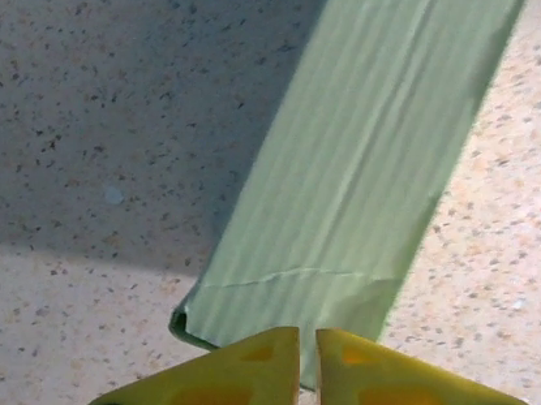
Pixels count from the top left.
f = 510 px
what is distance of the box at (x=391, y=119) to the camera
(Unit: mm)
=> Around 106mm
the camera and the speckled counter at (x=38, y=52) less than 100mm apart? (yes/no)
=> No
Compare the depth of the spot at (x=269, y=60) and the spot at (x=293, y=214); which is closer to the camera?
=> The spot at (x=293, y=214)
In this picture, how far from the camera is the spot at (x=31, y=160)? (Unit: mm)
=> Around 212mm
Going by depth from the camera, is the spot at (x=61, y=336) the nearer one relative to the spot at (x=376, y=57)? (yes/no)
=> No
